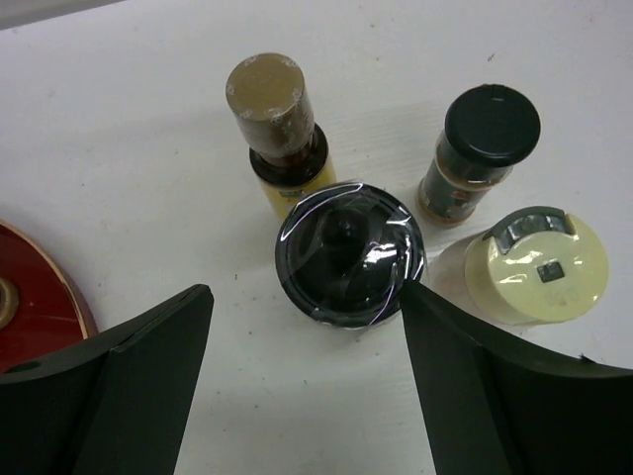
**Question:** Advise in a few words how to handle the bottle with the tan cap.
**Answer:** Grip it gently and keep it upright.

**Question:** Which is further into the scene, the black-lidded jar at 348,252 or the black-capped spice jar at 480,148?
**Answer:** The black-capped spice jar

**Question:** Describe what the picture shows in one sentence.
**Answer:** Seen from above, several capped bottles and jars stand on a white surface between two dark gripper fingers, with part of a round red object at the left edge.

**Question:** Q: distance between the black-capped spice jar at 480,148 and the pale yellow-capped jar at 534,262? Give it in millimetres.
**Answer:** 53 millimetres

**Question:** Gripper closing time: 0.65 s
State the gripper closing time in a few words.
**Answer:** 0.65 s

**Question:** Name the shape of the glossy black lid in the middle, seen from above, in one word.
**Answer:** Round

